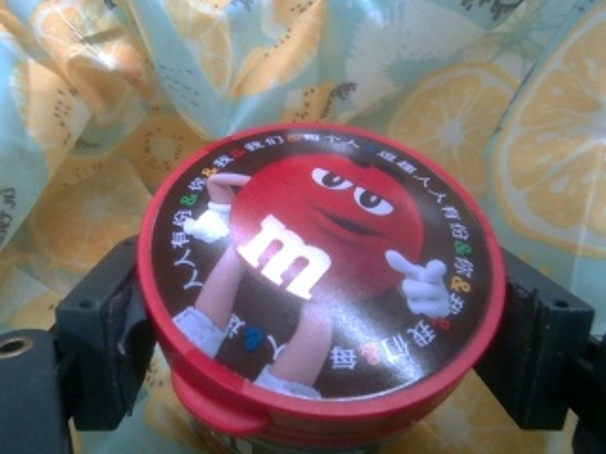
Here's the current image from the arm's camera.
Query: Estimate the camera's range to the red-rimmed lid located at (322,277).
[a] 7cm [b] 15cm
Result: a
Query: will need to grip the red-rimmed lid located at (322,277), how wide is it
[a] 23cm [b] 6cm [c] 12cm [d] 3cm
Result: b
